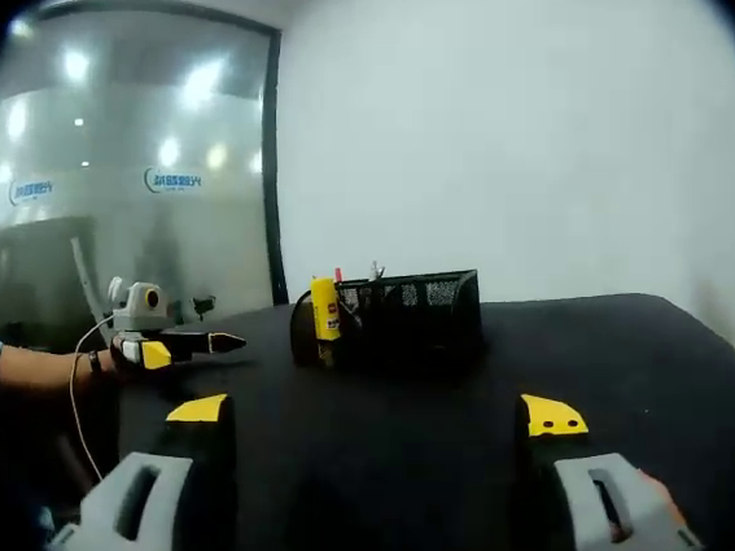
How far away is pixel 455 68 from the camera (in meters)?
0.560

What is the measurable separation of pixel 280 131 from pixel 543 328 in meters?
1.238

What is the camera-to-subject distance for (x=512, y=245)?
1.827 feet

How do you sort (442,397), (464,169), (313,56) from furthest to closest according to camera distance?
(313,56), (464,169), (442,397)

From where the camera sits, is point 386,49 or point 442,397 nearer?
point 442,397

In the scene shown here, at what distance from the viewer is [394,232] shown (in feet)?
2.496

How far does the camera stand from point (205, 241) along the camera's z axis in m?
0.921

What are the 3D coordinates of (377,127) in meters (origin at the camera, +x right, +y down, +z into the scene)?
(0.028, -0.452, 0.751)

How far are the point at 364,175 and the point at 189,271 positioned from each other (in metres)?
0.720

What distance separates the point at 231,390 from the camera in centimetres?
27.1

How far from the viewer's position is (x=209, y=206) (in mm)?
929

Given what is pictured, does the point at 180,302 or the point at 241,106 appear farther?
the point at 241,106

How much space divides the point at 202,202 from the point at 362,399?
3.314 feet

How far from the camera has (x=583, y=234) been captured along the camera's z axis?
443 millimetres

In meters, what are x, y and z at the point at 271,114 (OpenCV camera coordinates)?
(-0.472, -0.778, 1.107)

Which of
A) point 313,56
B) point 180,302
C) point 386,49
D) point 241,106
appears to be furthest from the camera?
point 241,106

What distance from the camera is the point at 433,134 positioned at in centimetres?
64.1

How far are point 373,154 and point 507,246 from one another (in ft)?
1.548

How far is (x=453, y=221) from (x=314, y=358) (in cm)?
47.4

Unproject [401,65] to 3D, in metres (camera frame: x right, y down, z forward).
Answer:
(0.097, -0.651, 0.661)

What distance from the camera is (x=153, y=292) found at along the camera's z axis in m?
0.282

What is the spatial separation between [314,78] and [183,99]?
0.580 meters

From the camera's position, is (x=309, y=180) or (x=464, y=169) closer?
(x=464, y=169)
